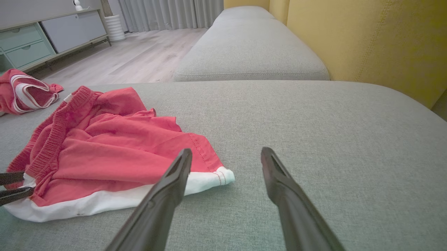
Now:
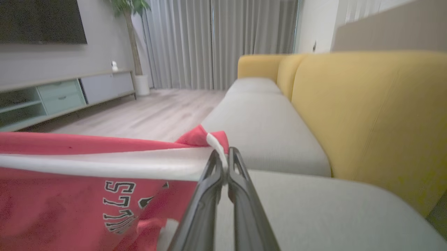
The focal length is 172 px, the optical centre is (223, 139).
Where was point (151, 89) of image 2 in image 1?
[125, 33]
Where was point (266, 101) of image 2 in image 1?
[259, 25]
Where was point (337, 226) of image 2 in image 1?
[343, 107]
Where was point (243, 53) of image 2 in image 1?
out of view
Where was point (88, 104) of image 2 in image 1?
[57, 53]
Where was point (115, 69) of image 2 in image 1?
[79, 9]
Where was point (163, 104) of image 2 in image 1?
[142, 47]
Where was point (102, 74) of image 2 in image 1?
[66, 15]
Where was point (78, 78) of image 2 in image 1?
[38, 21]
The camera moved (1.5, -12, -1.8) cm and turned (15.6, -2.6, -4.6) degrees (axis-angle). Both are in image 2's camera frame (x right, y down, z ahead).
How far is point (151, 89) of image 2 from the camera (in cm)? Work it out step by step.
In image 1: (125, 33)
Lens distortion: small
Corrected for the turn = (125, 33) rotated by (-15.6, 2.6, 4.6) degrees = (152, 85)
Shift in y = 85 − 89 = -4 px, too small to triangulate
Depth by eye ≈ 396.3 cm
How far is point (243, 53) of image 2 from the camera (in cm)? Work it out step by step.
In image 1: out of view, so can't triangulate
Depth by eye ≈ 338.9 cm
